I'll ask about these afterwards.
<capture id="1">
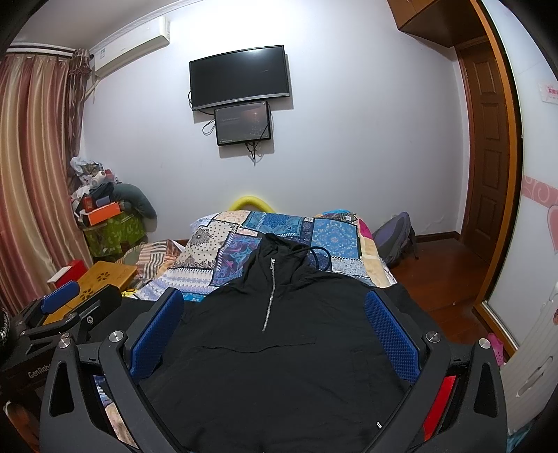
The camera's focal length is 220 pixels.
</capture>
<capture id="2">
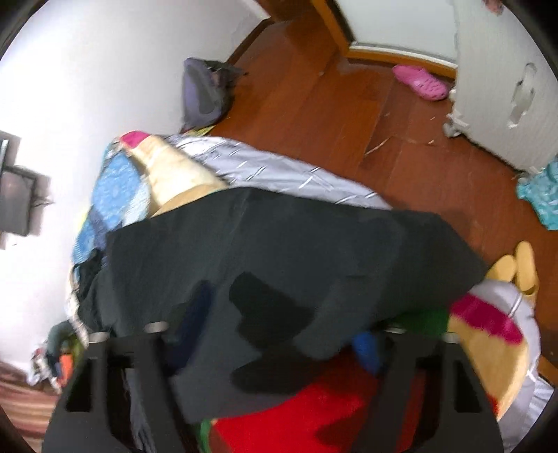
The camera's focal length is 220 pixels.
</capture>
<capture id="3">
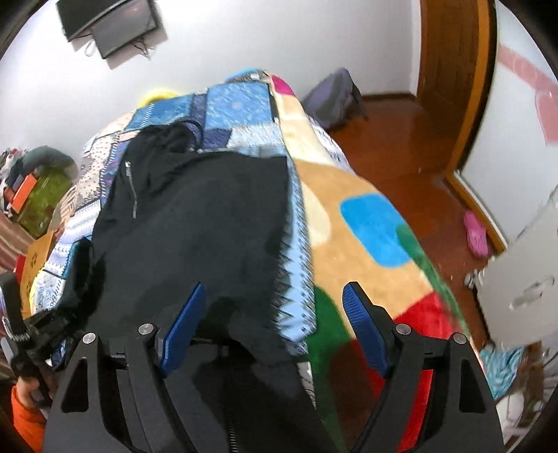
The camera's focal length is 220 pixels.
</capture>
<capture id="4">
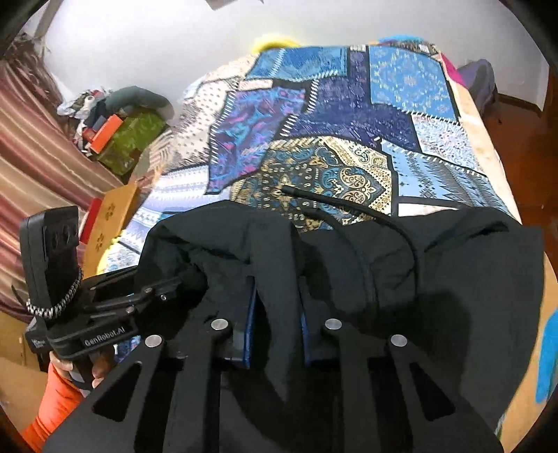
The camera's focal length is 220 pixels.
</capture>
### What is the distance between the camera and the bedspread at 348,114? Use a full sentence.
As far as I can tell, the bedspread at 348,114 is 335 millimetres from the camera.

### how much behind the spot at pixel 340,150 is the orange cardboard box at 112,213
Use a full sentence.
The depth of the orange cardboard box at 112,213 exceeds that of the spot at pixel 340,150 by 448 millimetres.

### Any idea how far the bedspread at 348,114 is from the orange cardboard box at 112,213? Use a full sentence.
The estimated distance from the orange cardboard box at 112,213 to the bedspread at 348,114 is 858 millimetres.

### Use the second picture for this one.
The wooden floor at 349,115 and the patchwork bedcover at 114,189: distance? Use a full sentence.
The estimated distance from the patchwork bedcover at 114,189 to the wooden floor at 349,115 is 867 millimetres.

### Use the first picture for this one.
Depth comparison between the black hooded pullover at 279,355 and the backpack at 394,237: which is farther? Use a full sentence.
Between the black hooded pullover at 279,355 and the backpack at 394,237, the one lying at greater depth is the backpack.

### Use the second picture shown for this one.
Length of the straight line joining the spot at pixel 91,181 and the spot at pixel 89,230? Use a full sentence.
The spot at pixel 91,181 and the spot at pixel 89,230 are 800 millimetres apart.

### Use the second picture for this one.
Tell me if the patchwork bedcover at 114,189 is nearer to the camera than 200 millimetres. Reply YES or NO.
NO.

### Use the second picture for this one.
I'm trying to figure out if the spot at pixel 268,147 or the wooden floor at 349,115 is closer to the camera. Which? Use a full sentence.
Comparing the spot at pixel 268,147 and the wooden floor at 349,115, the smaller distance from the camera belongs to the wooden floor at 349,115.

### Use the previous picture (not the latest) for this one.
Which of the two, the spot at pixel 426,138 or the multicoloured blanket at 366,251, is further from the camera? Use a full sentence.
Of the two, the spot at pixel 426,138 and the multicoloured blanket at 366,251, the farther is the spot at pixel 426,138.

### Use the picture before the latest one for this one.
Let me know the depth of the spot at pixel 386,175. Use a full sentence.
The camera is separated from the spot at pixel 386,175 by 988 millimetres.

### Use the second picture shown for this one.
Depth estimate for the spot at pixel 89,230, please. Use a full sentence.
Relative to the camera, the spot at pixel 89,230 sits at a depth of 512 millimetres.

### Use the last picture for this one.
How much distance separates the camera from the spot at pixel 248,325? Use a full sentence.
The camera is separated from the spot at pixel 248,325 by 76 millimetres.

